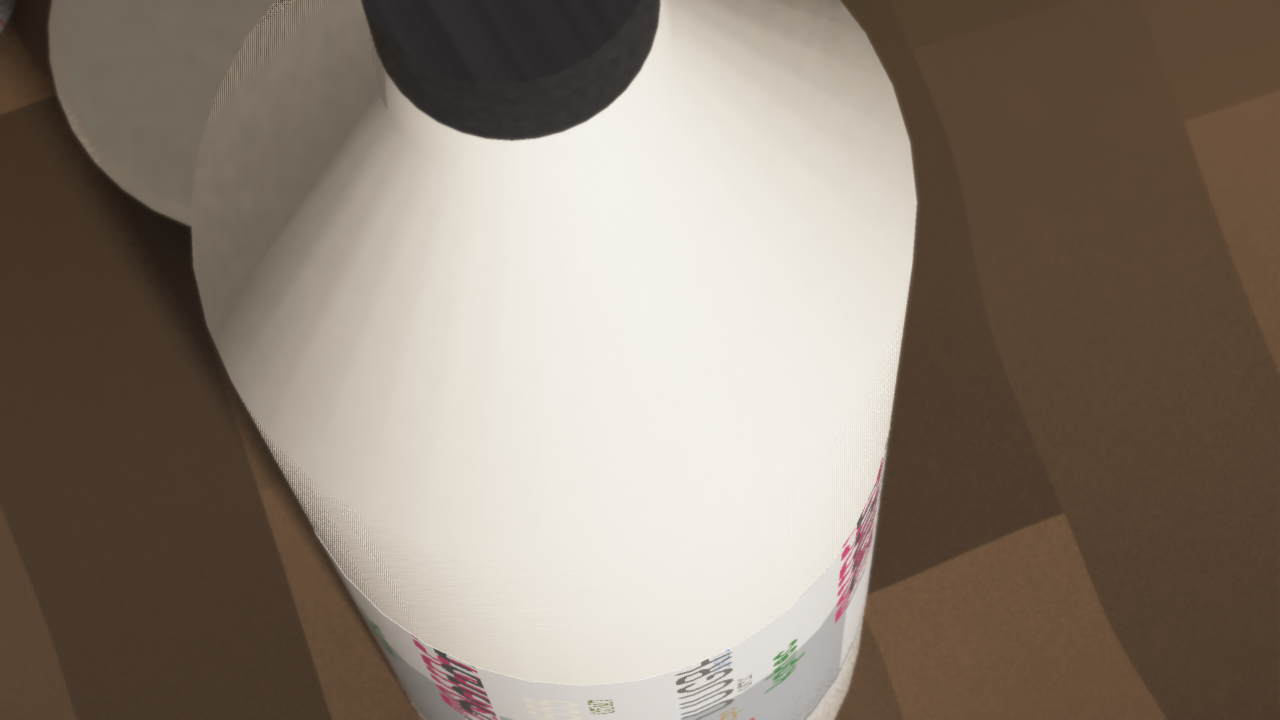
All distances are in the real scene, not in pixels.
Distance (the spot at pixel (x=591, y=718), the spot at pixel (x=557, y=171)) ... 6.3 in
camera-to-spot at pixel (x=399, y=444) distance ... 14.8 in
the spot at pixel (x=591, y=718) to the spot at pixel (x=557, y=171) depth separation ... 5.6 in
d(the spot at pixel (x=399, y=444), the spot at pixel (x=948, y=310)) ... 10.8 in
nearer of the spot at pixel (x=756, y=421) and the spot at pixel (x=948, y=310) ... the spot at pixel (x=756, y=421)
the spot at pixel (x=756, y=421) ↔ the spot at pixel (x=780, y=619) distance ... 3.5 in
farther item, the spot at pixel (x=780, y=619) vs the spot at pixel (x=829, y=664) ... the spot at pixel (x=829, y=664)
